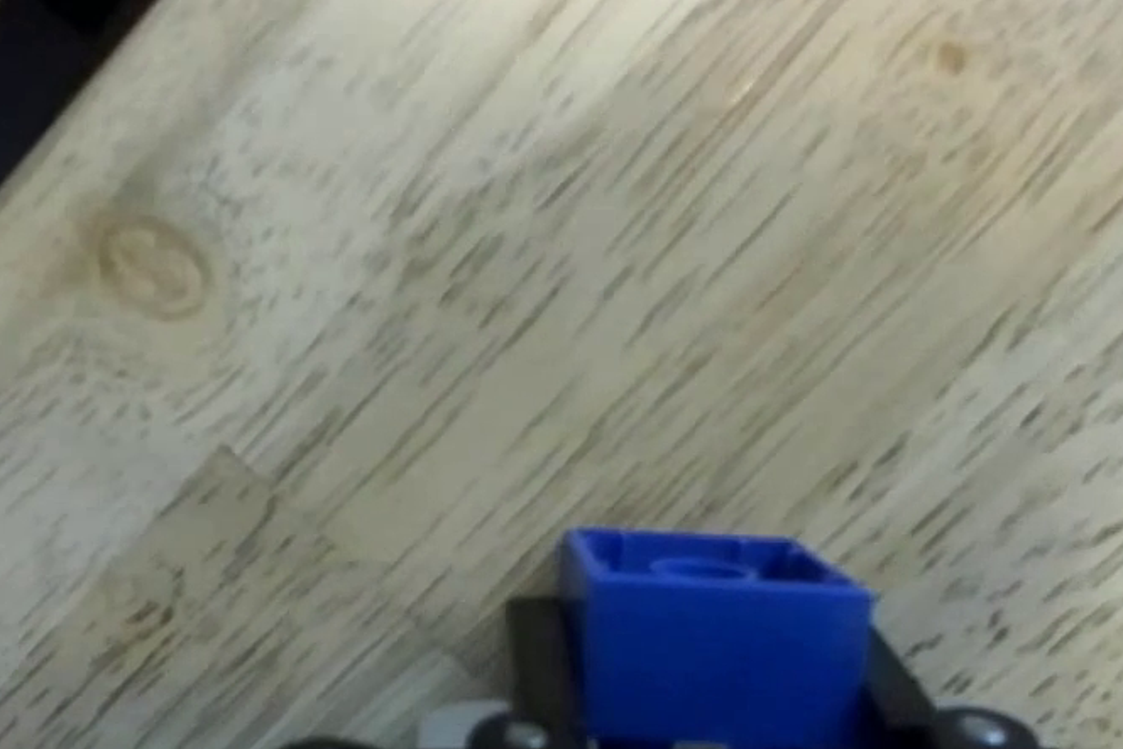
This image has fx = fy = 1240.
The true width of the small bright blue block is 3.3cm.
